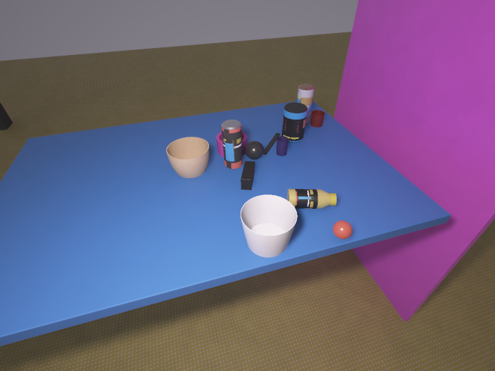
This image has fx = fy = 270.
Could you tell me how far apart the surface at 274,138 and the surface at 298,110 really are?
~13 centimetres
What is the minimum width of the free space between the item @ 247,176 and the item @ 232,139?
~2 centimetres
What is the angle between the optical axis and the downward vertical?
~50 degrees
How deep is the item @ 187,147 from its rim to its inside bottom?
~7 centimetres
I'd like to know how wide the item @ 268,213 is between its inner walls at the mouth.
~11 centimetres
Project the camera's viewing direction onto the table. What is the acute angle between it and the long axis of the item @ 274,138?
~24 degrees
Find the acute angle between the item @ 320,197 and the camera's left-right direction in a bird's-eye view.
~2 degrees
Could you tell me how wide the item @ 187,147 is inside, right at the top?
~11 centimetres
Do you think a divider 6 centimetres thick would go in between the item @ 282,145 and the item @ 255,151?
no
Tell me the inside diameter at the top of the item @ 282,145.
~3 centimetres
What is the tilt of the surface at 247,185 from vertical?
~0 degrees
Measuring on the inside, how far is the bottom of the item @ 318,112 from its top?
~4 centimetres
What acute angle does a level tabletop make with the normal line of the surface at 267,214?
~9 degrees
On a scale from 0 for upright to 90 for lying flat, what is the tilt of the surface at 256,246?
~9 degrees
